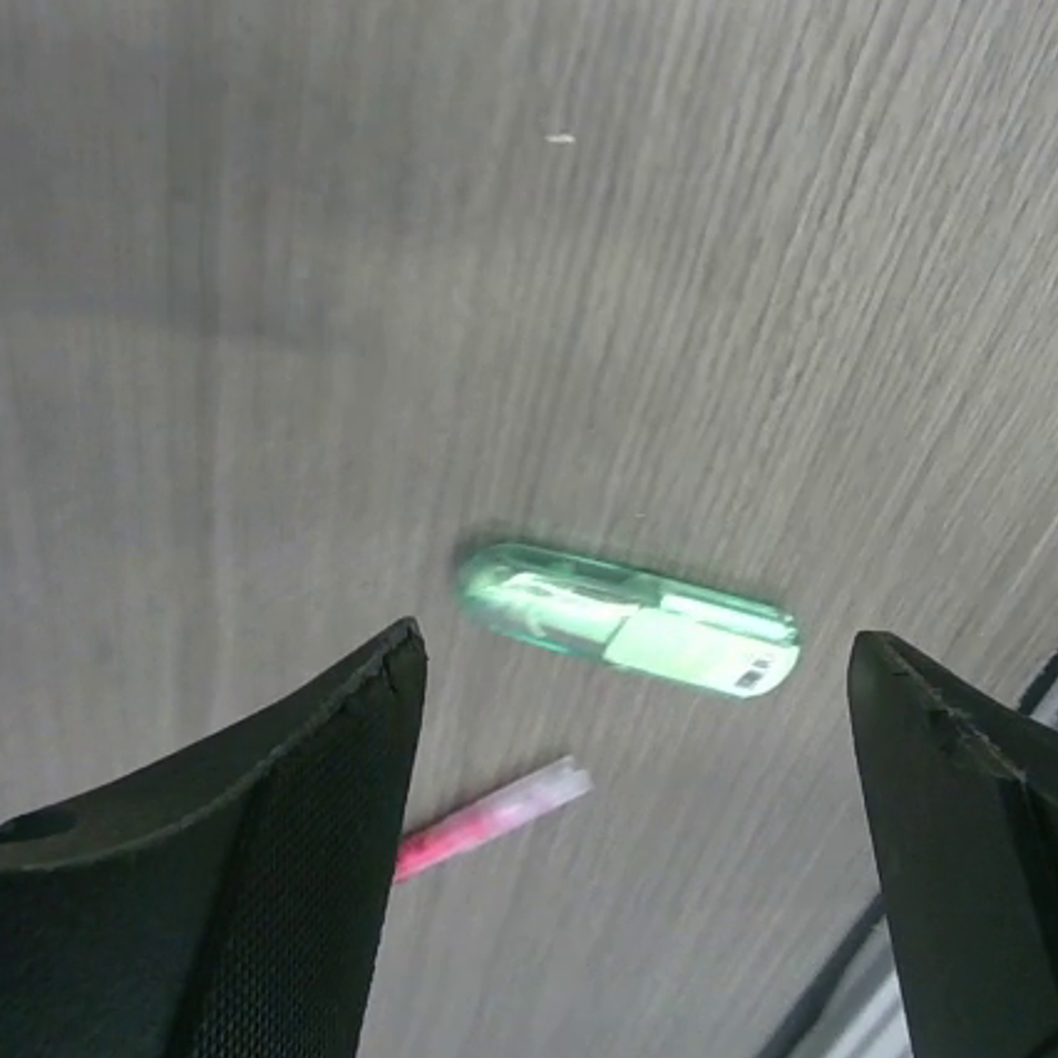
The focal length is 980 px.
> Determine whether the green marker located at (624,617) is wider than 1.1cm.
yep
